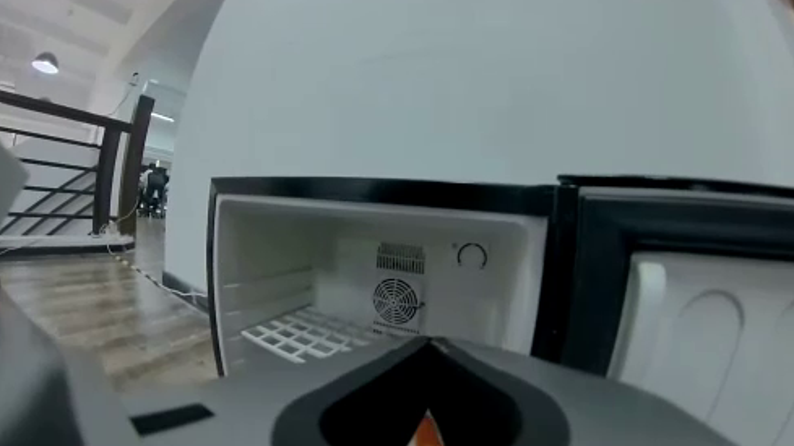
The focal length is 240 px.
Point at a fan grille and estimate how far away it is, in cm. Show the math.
Pixel: (395, 302)
Edge pixels: (384, 279), (405, 321)
Apparent span = √((405 - 384)² + (321 - 279)²) = 47 px
Actual span ≈ 8.2 cm
Distance from the camera = focal length · actual span / apparent span = 240 · 8.2 / 47 = 41.9 cm
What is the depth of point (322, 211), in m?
0.22
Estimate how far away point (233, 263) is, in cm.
27.8
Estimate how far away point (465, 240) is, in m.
0.39
